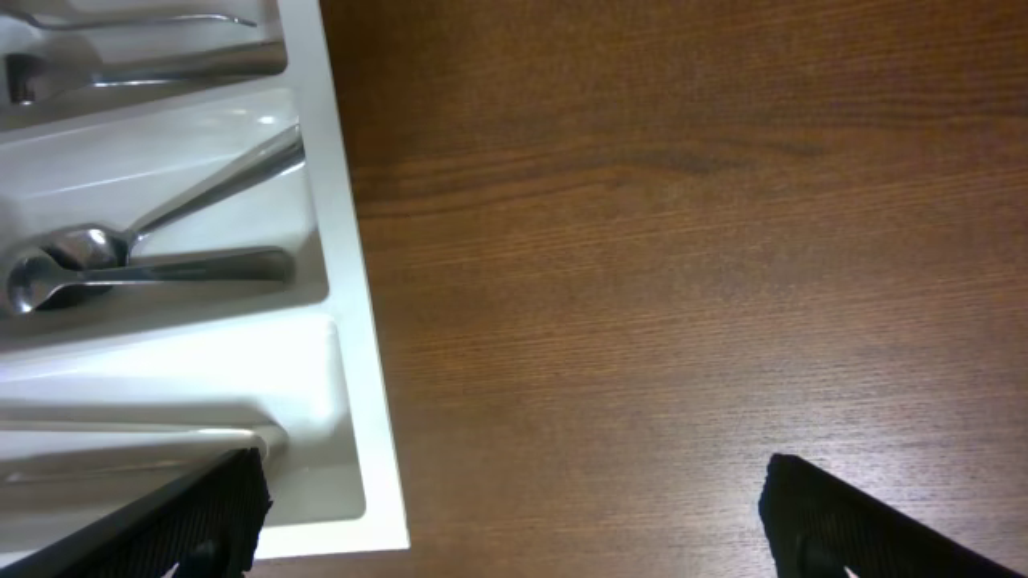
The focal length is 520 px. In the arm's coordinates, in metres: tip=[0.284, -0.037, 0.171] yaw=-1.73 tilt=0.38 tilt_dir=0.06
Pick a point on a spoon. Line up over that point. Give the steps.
Spoon: pixel (37, 275)
Where the gripper would land: (541, 332)
Gap right in the picture ~ -0.290 m
Gap up in the picture ~ 0.029 m
Picture right, in the arm's axes = (cos(yaw), sin(yaw)) = (cos(-1.73), sin(-1.73)) = (-0.159, -0.987)
Picture up, in the arm's axes = (-sin(yaw), cos(yaw)) = (0.987, -0.159)
Move = gap right * picture right + gap up * picture up = -0.290 * (-0.159, -0.987) + 0.029 * (0.987, -0.159) = (0.075, 0.282) m
Goal = tip + move = (0.284, -0.037) + (0.075, 0.282) = (0.359, 0.245) m
Length of the move = sqrt(0.075**2 + 0.282**2) = 0.292 m
Already lined up (within 0.02 m)? 0.292 >= 0.02, so no
